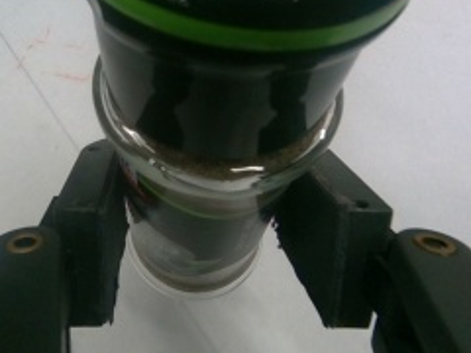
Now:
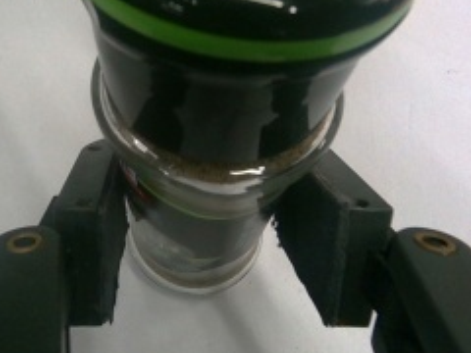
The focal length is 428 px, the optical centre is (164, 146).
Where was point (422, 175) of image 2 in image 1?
[434, 109]
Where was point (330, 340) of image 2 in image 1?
hidden
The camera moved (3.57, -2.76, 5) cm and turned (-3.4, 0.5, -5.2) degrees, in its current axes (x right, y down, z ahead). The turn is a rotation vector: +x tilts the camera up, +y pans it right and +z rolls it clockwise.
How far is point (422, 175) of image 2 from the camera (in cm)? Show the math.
In image 1: (434, 109)
Lens distortion: small
Corrected for the turn = (434, 109) rotated by (3.4, -0.5, 5.2) degrees = (434, 108)
Parallax in y = 108 - 175 = -67 px
Pixels from centre = 108 - 146 = -38 px
Depth = (focal length · move down - pixels from centre · move ahead) / parallax = (428 · (-2.76) - (-38) · 5) / (-67) = (-1181.28 - (-190)) / (-67) = -991.28 / (-67) = 14.8 cm
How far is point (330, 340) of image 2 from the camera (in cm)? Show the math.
In image 1: hidden, so can't triangulate
Estimated depth ≈ 12.0 cm
